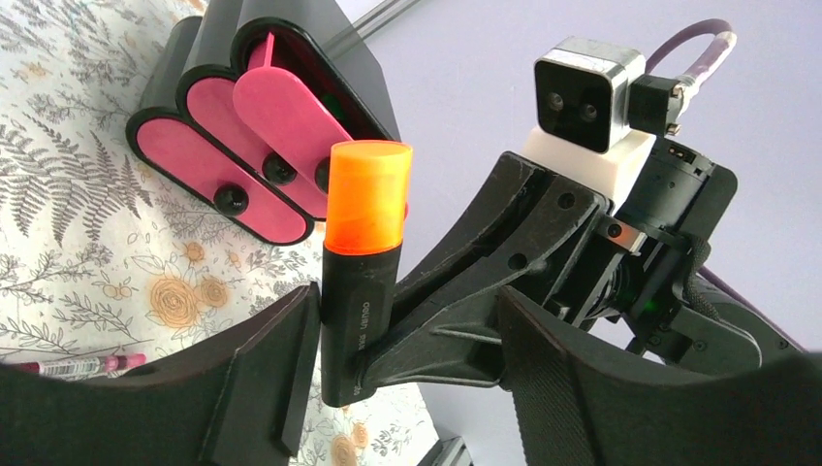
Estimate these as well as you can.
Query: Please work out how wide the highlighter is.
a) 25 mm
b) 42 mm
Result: a
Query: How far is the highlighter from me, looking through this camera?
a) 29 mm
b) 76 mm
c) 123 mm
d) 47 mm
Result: c
